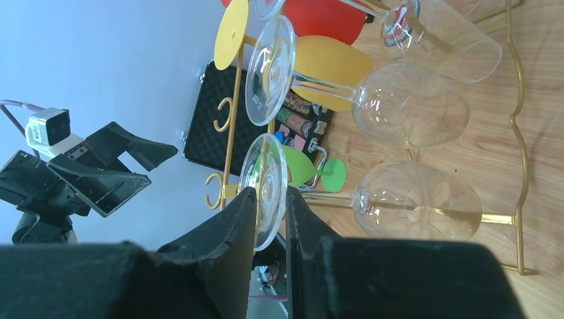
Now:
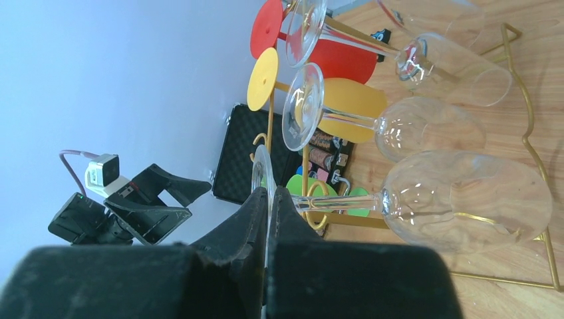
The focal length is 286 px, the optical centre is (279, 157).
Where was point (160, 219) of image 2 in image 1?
[115, 186]
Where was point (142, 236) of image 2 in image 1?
[95, 203]
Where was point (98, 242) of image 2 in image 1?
[49, 206]
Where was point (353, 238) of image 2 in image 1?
[326, 208]
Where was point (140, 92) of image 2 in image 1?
[100, 40]
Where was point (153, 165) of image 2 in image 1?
[113, 123]
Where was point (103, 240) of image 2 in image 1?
[55, 204]
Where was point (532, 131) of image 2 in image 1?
[520, 111]
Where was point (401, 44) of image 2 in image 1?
[391, 2]
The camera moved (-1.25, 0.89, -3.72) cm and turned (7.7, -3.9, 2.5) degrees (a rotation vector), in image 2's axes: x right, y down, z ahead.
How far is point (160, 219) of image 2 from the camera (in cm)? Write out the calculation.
Same point in image 1: (115, 186)
Lens distortion: small
With the camera's turn undone = (115, 186) rotated by (-7.7, 3.9, -2.5) degrees = (139, 231)
Disparity in x = 139 − 160 = -21 px
Pixels from centre = 139 − 279 = -140 px
Depth = (focal length × move right − pixels from centre × move ahead) / disparity = (286 × (-1.25) − (-140) × (-3.72)) / (-21) = (-357.5 − 520.8) / (-21) = -878.3 / (-21) = 41.8 cm
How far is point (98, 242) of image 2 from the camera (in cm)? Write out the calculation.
Same point in image 1: (49, 206)
Lens distortion: small
With the camera's turn undone = (49, 206) rotated by (-7.7, 3.9, -2.5) degrees = (75, 253)
Disparity in x = 75 − 98 = -23 px
Pixels from centre = 75 − 279 = -204 px
Depth = (focal length × move right − pixels from centre × move ahead) / disparity = (286 × (-1.25) − (-204) × (-3.72)) / (-23) = (-357.5 − 758.88) / (-23) = -1116.38 / (-23) = 48.5 cm
